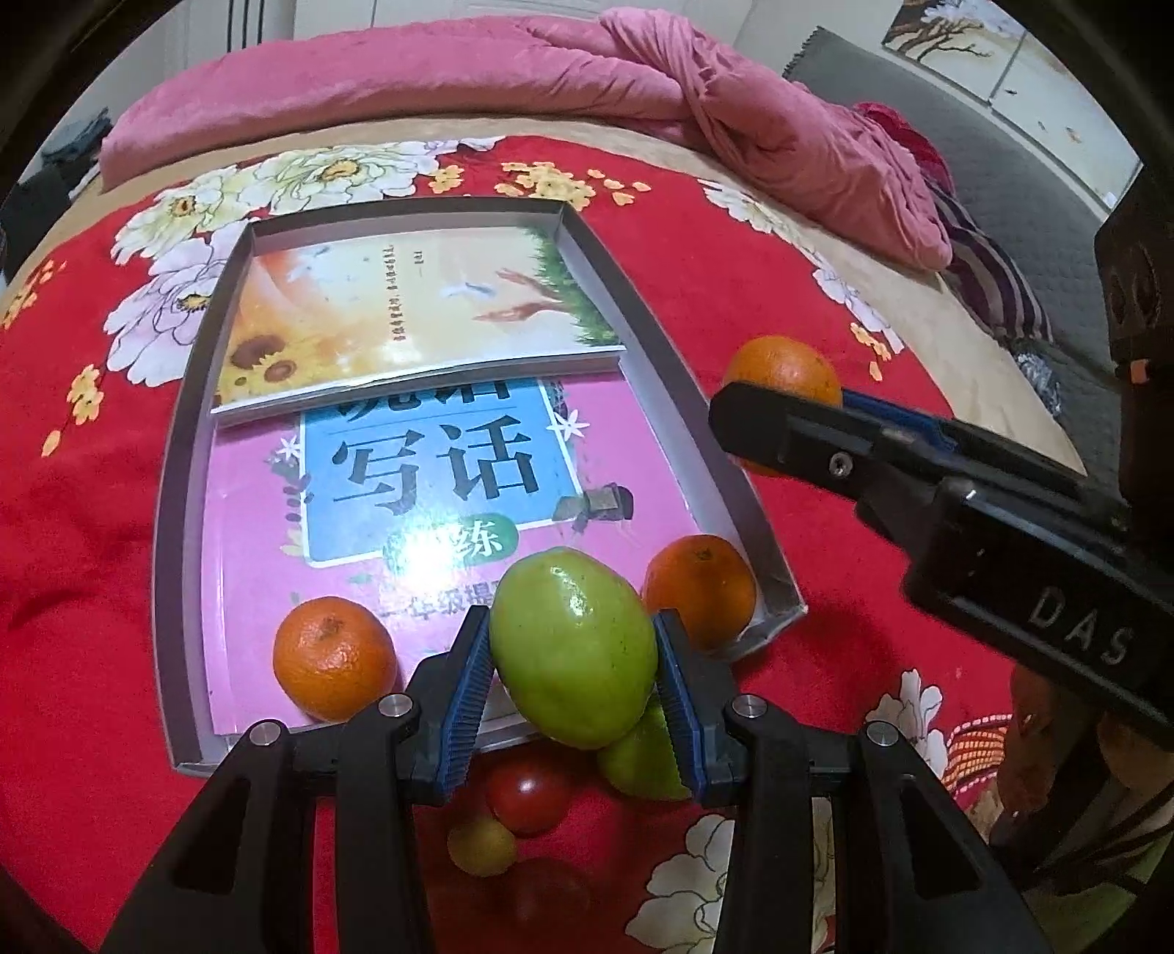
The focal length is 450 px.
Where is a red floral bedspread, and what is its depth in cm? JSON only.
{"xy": [902, 674], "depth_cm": 18.2}
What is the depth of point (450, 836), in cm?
11.3
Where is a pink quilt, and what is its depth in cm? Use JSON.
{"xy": [776, 137], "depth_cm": 41.1}
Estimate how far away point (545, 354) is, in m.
0.21
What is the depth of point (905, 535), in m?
0.06
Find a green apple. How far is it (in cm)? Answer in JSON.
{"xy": [572, 641], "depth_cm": 9.4}
